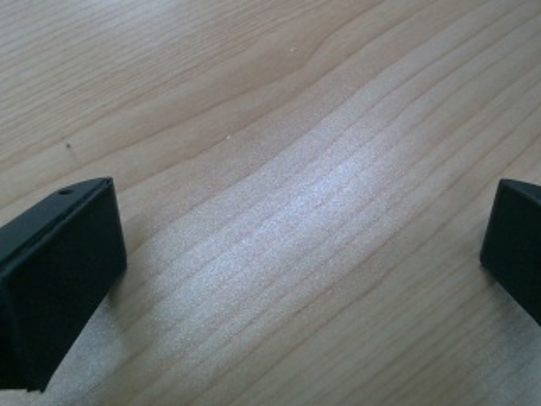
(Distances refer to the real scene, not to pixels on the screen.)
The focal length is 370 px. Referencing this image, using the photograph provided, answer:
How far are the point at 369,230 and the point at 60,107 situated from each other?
0.333ft

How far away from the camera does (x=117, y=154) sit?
10.9 centimetres

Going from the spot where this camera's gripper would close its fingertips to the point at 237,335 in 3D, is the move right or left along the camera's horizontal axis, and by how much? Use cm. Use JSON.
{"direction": "left", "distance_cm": 2.2}

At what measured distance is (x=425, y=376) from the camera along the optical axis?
0.09 metres

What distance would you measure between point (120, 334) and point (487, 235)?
9.3 centimetres

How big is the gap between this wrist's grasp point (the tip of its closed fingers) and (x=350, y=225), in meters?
0.01

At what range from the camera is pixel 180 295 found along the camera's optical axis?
0.09m

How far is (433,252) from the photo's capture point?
9.7cm

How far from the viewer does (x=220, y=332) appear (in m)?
0.09

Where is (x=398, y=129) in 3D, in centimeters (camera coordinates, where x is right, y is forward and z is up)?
(3.9, 11.1, 2.3)

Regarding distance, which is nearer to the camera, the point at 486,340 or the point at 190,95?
the point at 486,340

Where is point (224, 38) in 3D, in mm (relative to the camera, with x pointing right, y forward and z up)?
(-16, 125, 57)

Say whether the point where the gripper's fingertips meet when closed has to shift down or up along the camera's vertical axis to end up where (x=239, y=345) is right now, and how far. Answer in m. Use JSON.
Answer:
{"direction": "down", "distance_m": 0.028}

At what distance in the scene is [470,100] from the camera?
0.12 metres

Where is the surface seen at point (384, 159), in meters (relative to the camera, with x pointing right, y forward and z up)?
(0.034, 0.107, 0.013)

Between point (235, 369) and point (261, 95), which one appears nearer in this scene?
point (235, 369)

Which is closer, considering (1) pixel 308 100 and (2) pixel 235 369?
(2) pixel 235 369

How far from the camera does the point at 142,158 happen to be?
0.11 meters

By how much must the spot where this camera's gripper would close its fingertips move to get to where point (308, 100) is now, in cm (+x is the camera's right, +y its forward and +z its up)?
(-0.2, 0.3, 3.9)

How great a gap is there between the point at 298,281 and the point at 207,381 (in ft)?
0.10

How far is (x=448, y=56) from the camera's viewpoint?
0.398 feet

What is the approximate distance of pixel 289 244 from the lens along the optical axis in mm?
98

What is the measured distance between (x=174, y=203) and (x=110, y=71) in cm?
5.3

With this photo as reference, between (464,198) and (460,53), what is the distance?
2.14 inches

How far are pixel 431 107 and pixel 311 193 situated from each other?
4.9 cm
